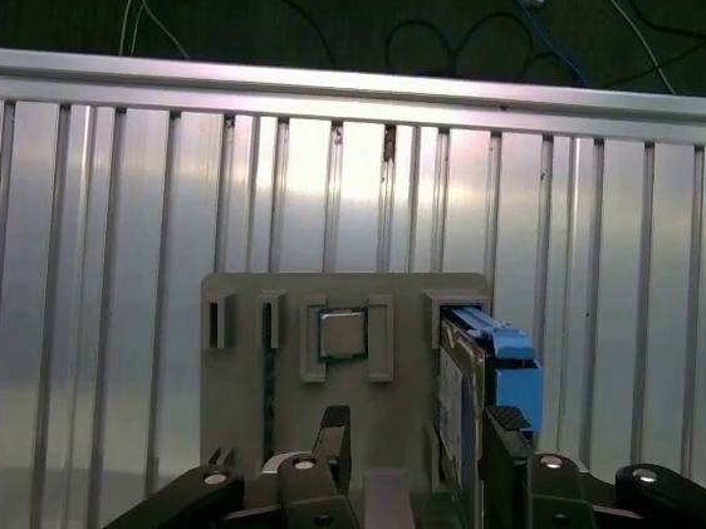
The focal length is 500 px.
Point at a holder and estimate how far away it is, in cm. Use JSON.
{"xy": [239, 403], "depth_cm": 35.4}
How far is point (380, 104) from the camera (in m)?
0.37
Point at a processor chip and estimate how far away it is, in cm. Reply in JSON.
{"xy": [342, 333], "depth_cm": 35.0}
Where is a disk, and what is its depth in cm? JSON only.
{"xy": [474, 391], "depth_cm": 22.9}
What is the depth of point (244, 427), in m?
0.35
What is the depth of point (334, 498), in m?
0.09
